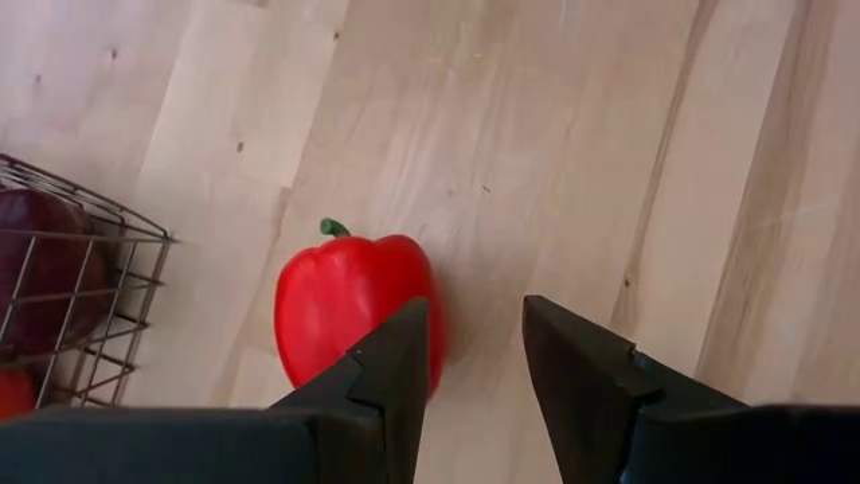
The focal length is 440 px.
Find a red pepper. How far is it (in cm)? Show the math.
Pixel: (351, 280)
Edge pixels: (276, 301), (440, 309)
Size in pixels = √((440 - 276)² + (309 - 301)²) = 164 px
Real size ≈ 6.9 cm
Depth = focal length · real size / size in pixels = 440 · 6.9 / 164 = 18.5 cm
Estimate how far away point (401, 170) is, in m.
0.242
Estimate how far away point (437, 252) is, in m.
0.238
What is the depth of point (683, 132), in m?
0.230
